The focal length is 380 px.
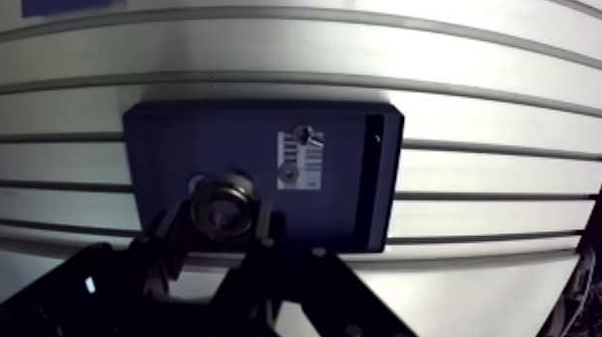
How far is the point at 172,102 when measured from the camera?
0.278 meters

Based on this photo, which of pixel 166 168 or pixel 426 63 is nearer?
pixel 426 63

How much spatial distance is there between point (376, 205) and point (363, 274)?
9.3cm

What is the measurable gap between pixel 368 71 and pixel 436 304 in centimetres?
26.7

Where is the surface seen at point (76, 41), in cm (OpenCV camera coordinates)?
(-18.3, -10.6, 25.6)

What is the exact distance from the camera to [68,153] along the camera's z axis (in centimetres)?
29.7

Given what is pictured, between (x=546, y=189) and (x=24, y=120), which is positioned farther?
(x=546, y=189)

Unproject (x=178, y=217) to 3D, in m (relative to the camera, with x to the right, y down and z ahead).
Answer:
(-0.053, 0.021, 0.157)

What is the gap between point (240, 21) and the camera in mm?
261

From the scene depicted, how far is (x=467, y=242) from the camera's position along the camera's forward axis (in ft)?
1.181

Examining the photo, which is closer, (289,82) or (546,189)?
(289,82)

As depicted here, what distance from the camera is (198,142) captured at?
294 millimetres

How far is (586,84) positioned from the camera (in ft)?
0.949

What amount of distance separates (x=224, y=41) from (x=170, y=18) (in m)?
0.047

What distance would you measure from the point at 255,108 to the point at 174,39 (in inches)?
3.30

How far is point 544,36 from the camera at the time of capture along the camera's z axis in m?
0.269

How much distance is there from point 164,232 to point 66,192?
0.245 m

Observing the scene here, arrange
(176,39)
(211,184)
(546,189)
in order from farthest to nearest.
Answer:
(546,189)
(176,39)
(211,184)

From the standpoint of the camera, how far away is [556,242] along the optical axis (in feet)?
1.217

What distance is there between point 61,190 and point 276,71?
0.238 metres

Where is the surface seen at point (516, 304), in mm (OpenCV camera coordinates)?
(271, 167, 392)

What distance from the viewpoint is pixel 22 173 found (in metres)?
0.302

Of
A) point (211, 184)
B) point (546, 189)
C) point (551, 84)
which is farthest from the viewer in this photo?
point (546, 189)
